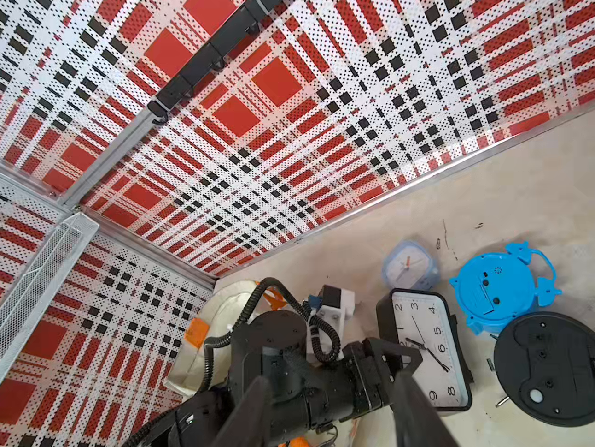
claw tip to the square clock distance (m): 0.434
